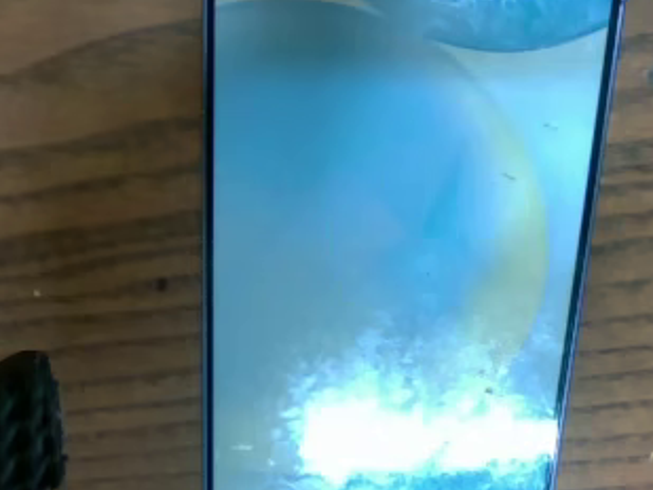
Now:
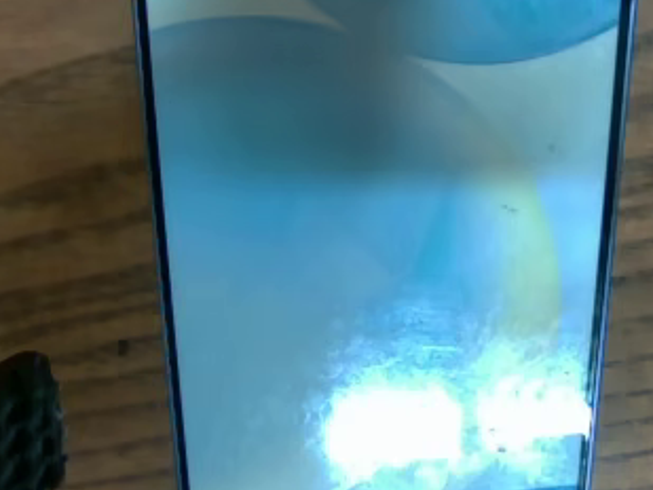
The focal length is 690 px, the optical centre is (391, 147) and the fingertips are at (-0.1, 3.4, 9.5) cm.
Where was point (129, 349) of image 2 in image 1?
[168, 286]
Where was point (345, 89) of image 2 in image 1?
[377, 67]
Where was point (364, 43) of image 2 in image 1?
[397, 27]
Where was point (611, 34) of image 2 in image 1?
[602, 34]
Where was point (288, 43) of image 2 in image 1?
[333, 23]
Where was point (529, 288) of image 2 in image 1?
[522, 251]
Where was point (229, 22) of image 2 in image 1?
[283, 2]
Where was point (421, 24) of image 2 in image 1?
[445, 14]
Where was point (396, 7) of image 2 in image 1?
out of view
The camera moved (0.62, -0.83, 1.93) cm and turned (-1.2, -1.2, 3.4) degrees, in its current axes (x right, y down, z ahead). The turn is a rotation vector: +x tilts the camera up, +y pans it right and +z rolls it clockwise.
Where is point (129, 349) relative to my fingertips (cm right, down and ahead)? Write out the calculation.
Same point in image 1: (168, 286)
Lens distortion: small
With the camera's turn undone = (168, 286) rotated by (1.2, 1.2, -3.4) degrees = (193, 283)
Parallax in y = 283 - 349 = -66 px
Pixels from centre = 283 - 147 = 136 px
Depth = (focal length · move down - pixels from centre · move ahead) / parallax = (690 · (-0.83) - 136 · 1.93) / (-66) = (-572.7 - 262.48) / (-66) = -835.18 / (-66) = 12.7 cm
Right of the camera = (x - centre x) · depth / focal length = (129 - 391) · 12.7 / 690 = -4.8 cm
Down from the camera = (y - centre y) · depth / focal length = (349 - 147) · 12.7 / 690 = 3.7 cm
From the fingertips = (right, down, depth) - fingertips = (-4.8, 3.7, 12.7) - (-0.1, 3.4, 9.5) = (-4.7, 0.3, 3.2) cm
Between the fingers? no
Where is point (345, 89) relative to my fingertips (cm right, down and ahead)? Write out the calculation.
Same point in image 1: (377, 67)
Lens distortion: small
With the camera's turn undone = (377, 67) rotated by (1.2, 1.2, -3.4) degrees = (386, 53)
Parallax in x = 386 - 345 = 41 px
Pixels from centre = 386 - 391 = -5 px
Depth = (focal length · move right - pixels from centre · move ahead) / parallax = (690 · 0.62 - (-5) · 1.93) / 41 = (427.8 - (-9.65)) / 41 = 437.45 / 41 = 10.7 cm
Right of the camera = (x - centre x) · depth / focal length = (345 - 391) · 10.7 / 690 = -0.7 cm
Down from the camera = (y - centre y) · depth / focal length = (89 - 147) · 10.7 / 690 = -0.9 cm
From the fingertips = (right, down, depth) - fingertips = (-0.7, -0.9, 10.7) - (-0.1, 3.4, 9.5) = (-0.6, -4.3, 1.2) cm
Between the fingers? no
